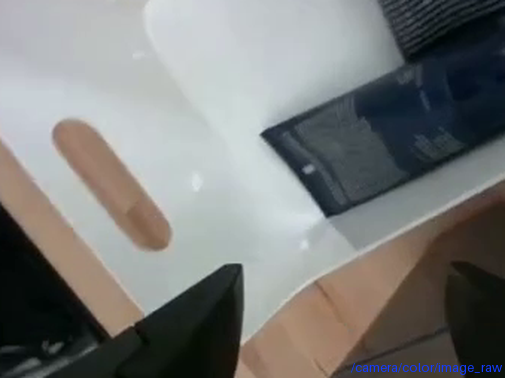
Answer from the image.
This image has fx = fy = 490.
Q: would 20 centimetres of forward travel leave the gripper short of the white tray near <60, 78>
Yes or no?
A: no
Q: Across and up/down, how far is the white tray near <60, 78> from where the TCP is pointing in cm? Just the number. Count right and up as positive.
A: -10.0, 3.8
